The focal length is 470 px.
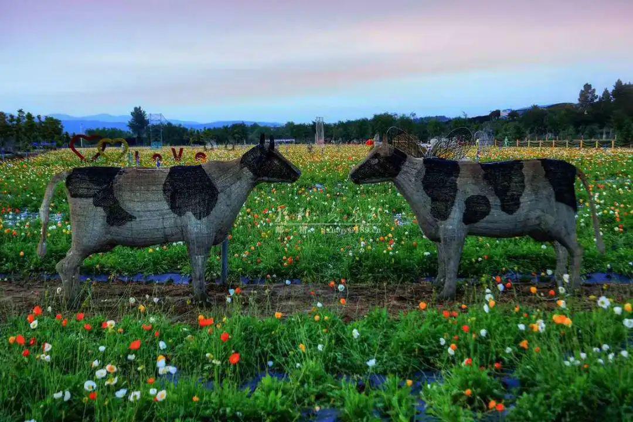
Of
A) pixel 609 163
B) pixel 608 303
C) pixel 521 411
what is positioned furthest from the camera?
pixel 609 163

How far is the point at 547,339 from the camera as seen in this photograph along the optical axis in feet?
13.9

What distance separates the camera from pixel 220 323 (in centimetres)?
484

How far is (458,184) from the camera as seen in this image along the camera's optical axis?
5879mm

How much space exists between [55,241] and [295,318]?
18.4 feet

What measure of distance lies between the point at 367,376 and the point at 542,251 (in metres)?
4.77

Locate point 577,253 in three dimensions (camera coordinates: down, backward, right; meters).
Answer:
(0.54, -5.95, 3.29)

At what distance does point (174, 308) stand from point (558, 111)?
59945 millimetres

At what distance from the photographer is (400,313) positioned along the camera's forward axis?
16.6ft

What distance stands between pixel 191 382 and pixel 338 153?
2271cm

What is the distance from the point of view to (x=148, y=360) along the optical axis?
14.1 feet

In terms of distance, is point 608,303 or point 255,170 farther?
point 255,170

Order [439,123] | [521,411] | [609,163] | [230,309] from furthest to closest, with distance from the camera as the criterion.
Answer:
[439,123] → [609,163] → [230,309] → [521,411]

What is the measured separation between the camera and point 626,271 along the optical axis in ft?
22.5

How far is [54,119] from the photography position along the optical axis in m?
41.1

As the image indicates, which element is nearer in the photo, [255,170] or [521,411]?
[521,411]

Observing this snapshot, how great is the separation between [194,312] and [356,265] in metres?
2.58

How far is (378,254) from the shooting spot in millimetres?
7344

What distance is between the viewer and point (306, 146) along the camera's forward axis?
1426 inches

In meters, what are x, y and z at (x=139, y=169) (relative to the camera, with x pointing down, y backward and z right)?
(-0.52, -5.89, -2.22)

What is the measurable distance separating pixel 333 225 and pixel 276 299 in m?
3.38

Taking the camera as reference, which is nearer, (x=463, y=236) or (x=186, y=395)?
(x=186, y=395)

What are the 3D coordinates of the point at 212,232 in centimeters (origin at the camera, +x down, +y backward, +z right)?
(27, -588, -130)
